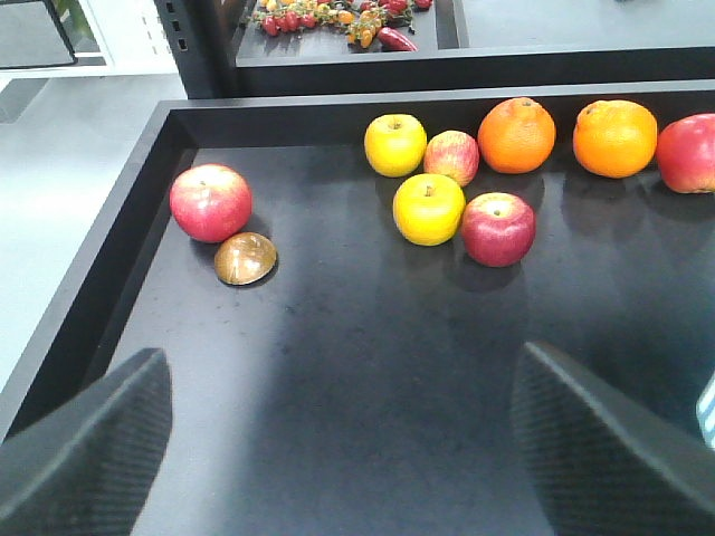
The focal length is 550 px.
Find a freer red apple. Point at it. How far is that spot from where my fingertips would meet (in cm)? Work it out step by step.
Where the fingertips would meet: pixel (342, 381), depth ≈ 12.0 cm
Freer red apple: pixel (686, 142), depth ≈ 62.1 cm
Ahead = object depth − fingertip depth = 62.1 − 12.0 = 50.1 cm
Right of the fingertips ≈ 38.5 cm
Down from the fingertips ≈ -14.3 cm
Total distance = √(ahead² + right² + down²) = √(50.1² + 38.5² + (-14.3)²) = 64.8 cm
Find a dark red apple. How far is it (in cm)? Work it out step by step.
Location: (209, 195)
Edge pixels: (170, 202), (251, 202)
Size in pixels = 251 − 170 = 81 px
True size ≈ 9.1 cm
Depth = focal length × true size ÷ size in pixels = 550 × 9.1 ÷ 81 = 61.8 cm
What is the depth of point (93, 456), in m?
0.086
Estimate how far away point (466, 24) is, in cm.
99.6
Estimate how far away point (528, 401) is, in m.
0.113
